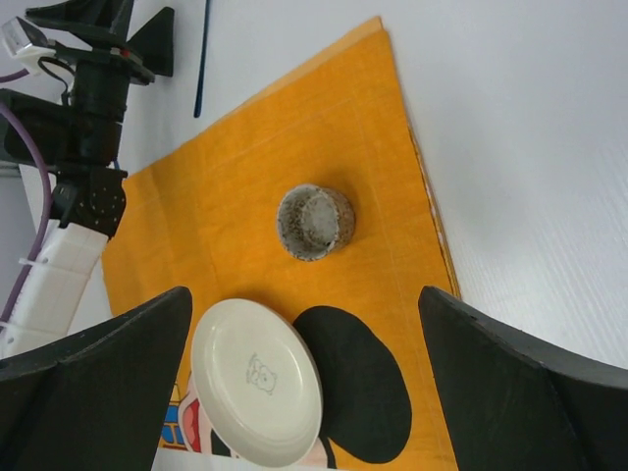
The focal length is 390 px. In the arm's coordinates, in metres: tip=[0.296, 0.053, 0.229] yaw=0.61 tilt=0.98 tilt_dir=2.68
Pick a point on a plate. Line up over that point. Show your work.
Plate: at (253, 370)
Going straight down, the gripper lands at: (453, 252)
Offset right in the picture ≈ -0.231 m
Offset up in the picture ≈ -0.157 m
Picture right, in the arm's axes = (cos(yaw), sin(yaw)) = (cos(0.61), sin(0.61)) = (0.820, 0.573)
Picture up, in the arm's axes = (-sin(yaw), cos(yaw)) = (-0.573, 0.820)
Move = offset right × picture right + offset up × picture up = -0.231 × (0.820, 0.573) + (-0.157) × (-0.573, 0.820) = (-0.099, -0.261) m
Goal = tip + move = (0.296, 0.053) + (-0.099, -0.261) = (0.197, -0.208) m
Distance to move = √((-0.099)² + (-0.261)²) = 0.279 m
Lined up already (within 0.02 m)? 0.279 ≥ 0.02, so no
